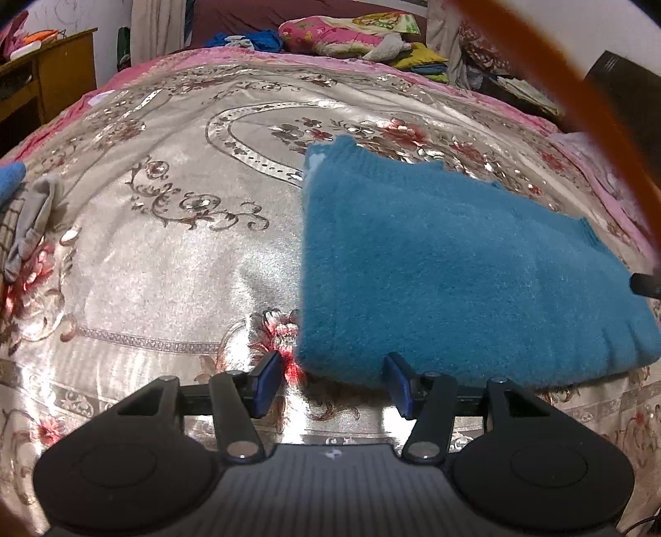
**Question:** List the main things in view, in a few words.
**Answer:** Bed, floral bedspread, blue knitted garment, piled clothes, wooden furniture, black gripper

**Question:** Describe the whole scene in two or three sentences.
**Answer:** A folded blue knitted garment lies on a bed covered with a shiny, pale bedspread patterned with flowers and scrolls. More cloth items are piled at the far end of the bed and at its left side, and a wooden piece of furniture stands in the back left corner. A black gripper with two blue-lined fingers reaches in from the bottom of the photo.

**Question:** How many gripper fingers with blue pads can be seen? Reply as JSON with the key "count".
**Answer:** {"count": 2}

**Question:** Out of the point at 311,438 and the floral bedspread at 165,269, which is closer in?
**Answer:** The point at 311,438.

